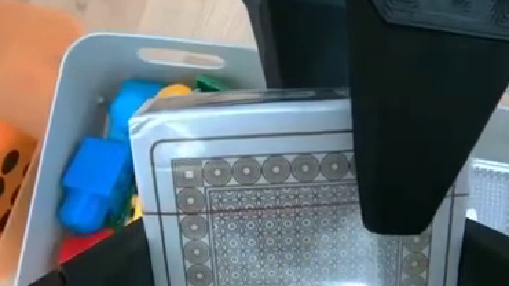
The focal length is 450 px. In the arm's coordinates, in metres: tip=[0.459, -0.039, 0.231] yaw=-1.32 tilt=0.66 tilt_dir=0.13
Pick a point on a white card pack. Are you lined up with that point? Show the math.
White card pack: at (284, 257)
Spot straight below the gripper: (300, 228)
Offset right in the picture ≈ -0.006 m
Offset up in the picture ≈ -0.009 m
Picture right, in the arm's axes = (cos(yaw), sin(yaw)) = (cos(-1.32), sin(-1.32)) = (0.248, -0.969)
Picture up, in the arm's axes = (-sin(yaw), cos(yaw)) = (0.969, 0.248)
Move = offset right × picture right + offset up × picture up = -0.006 × (0.248, -0.969) + (-0.009) × (0.969, 0.248) = (-0.010, 0.004) m
Goal = tip + move = (0.459, -0.039) + (-0.010, 0.004) = (0.449, -0.035) m
Distance to move = √((-0.010)² + 0.004²) = 0.011 m
Lined up (within 0.02 m)? 0.011 < 0.02, so yes
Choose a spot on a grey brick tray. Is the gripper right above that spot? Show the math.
Grey brick tray: at (77, 91)
Spot straight below the gripper: (300, 228)
Offset right in the picture ≈ -0.114 m
Offset up in the picture ≈ 0.111 m
Picture right, in the arm's axes = (cos(yaw), sin(yaw)) = (cos(-1.32), sin(-1.32)) = (0.248, -0.969)
Picture up, in the arm's axes = (-sin(yaw), cos(yaw)) = (0.969, 0.248)
Move = offset right × picture right + offset up × picture up = -0.114 × (0.248, -0.969) + 0.111 × (0.969, 0.248) = (0.079, 0.138) m
Goal = tip + move = (0.459, -0.039) + (0.079, 0.138) = (0.538, 0.099) m
Distance to move = √(0.079² + 0.138²) = 0.159 m
Lined up (within 0.02 m)? 0.159 ≥ 0.02, so no
